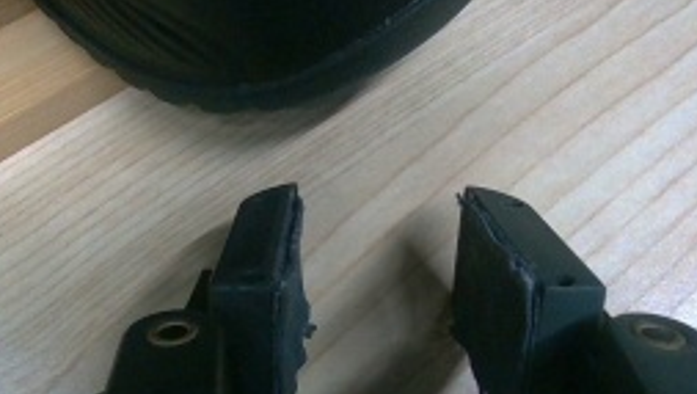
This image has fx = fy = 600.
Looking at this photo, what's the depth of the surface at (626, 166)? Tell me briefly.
Its depth is about 12.4 centimetres.
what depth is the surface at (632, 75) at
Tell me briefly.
Roughly 13.4 centimetres from the viewpoint.
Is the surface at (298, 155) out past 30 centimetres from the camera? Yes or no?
No.
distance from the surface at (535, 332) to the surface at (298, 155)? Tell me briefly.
6.5 centimetres or so.
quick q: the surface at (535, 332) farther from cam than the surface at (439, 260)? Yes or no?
No.
